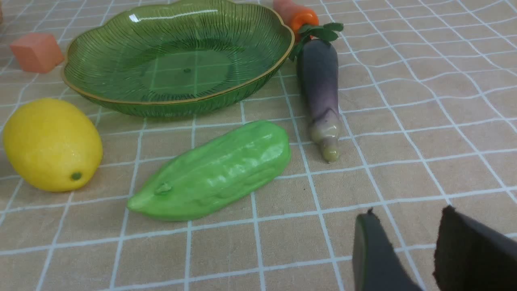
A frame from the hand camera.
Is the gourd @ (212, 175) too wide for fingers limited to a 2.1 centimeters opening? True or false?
true
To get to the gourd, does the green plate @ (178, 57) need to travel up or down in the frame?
down
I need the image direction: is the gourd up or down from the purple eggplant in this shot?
down
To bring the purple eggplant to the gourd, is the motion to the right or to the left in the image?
left
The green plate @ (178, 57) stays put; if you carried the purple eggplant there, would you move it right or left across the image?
left
